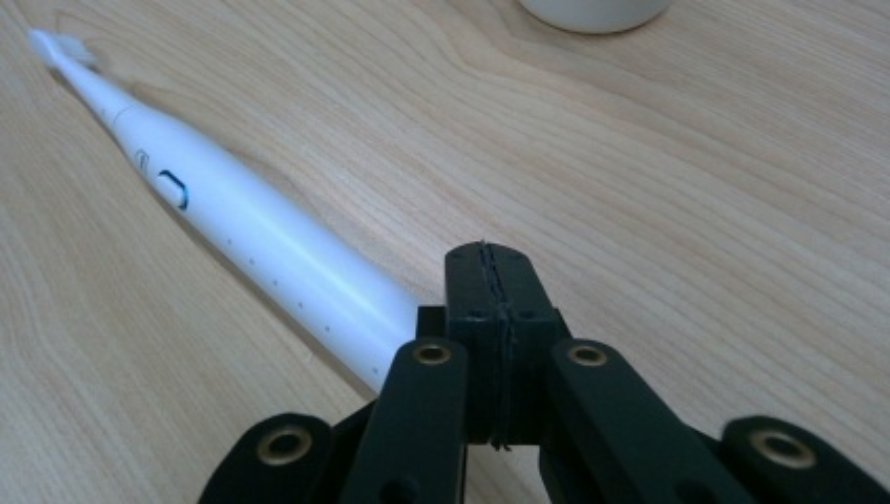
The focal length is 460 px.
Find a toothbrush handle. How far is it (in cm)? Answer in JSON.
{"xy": [328, 288], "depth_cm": 10.5}
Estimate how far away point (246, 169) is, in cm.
15.0
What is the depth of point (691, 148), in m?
0.156
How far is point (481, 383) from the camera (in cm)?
7.7
